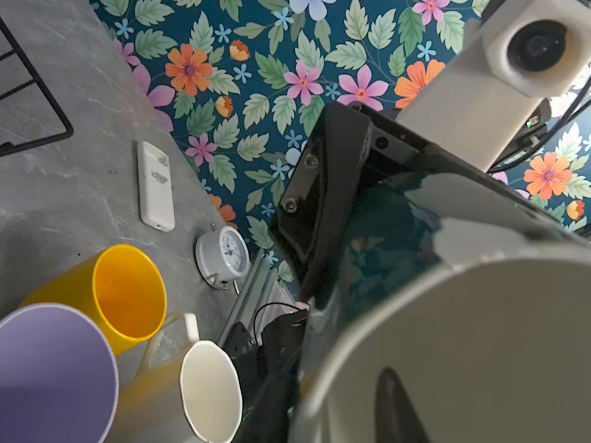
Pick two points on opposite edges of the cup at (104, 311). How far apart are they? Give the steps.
Physical size ≈ 7.6 cm
Edges: (76, 266), (127, 349)
Size in the image = √((127 − 76)² + (349 − 266)²) = 97 px
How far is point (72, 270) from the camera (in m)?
0.338
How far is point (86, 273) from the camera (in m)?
0.322
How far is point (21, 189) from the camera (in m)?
0.409
